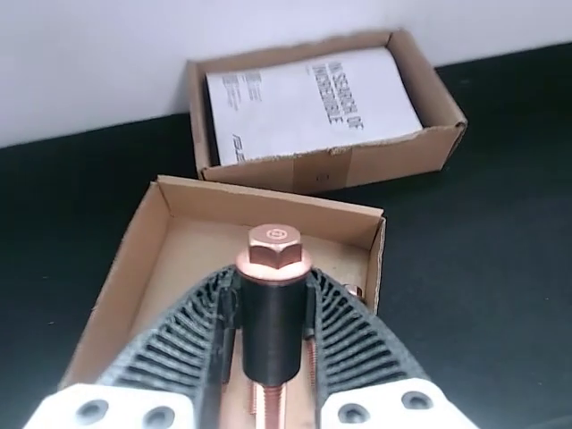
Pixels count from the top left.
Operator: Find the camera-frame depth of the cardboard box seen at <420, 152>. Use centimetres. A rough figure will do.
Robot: 30 centimetres
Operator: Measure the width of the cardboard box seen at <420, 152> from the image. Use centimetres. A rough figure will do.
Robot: 12 centimetres
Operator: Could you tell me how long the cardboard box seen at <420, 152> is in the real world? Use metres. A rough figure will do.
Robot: 0.19 metres
